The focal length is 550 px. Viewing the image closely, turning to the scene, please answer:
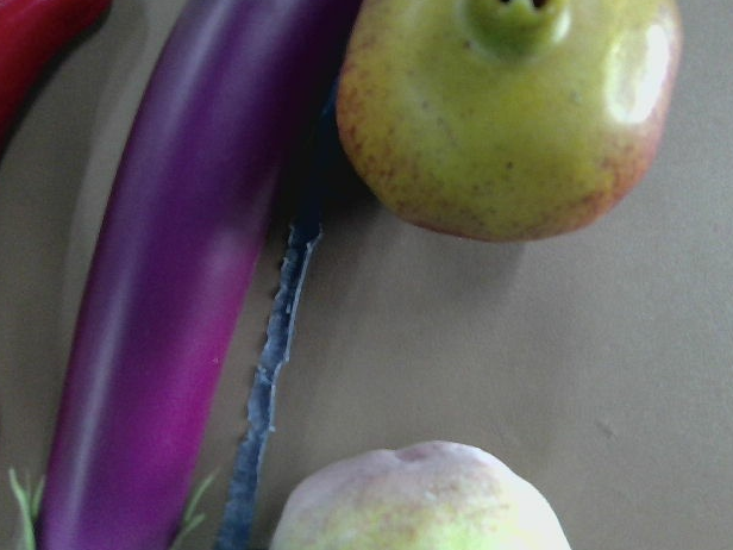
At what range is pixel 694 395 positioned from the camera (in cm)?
17.8

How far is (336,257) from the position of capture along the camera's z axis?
0.174 metres

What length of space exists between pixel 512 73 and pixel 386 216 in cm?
8.0

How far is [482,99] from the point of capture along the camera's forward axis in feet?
0.338

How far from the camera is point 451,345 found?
0.175m

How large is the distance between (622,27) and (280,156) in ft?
0.279

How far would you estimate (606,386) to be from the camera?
0.580ft

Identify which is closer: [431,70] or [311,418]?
[431,70]

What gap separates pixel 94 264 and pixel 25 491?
0.245 feet

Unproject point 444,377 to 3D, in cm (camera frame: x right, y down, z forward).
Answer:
(2.5, 3.3, 17.5)

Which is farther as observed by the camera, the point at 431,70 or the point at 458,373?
the point at 458,373

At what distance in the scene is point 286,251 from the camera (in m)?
0.173

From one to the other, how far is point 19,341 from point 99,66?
0.292 ft

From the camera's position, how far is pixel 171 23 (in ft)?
0.570

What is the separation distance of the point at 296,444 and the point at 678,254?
13.7cm

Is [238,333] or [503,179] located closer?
[503,179]

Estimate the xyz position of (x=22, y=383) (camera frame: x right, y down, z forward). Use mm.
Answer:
(-106, 33, 169)

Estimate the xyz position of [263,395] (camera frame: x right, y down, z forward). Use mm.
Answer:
(-32, 38, 172)

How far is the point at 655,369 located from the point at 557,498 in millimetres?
52

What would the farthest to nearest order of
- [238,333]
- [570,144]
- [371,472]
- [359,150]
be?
[238,333]
[371,472]
[359,150]
[570,144]

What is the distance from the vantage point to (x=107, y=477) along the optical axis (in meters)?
0.139

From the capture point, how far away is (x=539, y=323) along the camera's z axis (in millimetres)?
176

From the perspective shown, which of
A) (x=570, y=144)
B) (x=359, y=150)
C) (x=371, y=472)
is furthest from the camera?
(x=371, y=472)
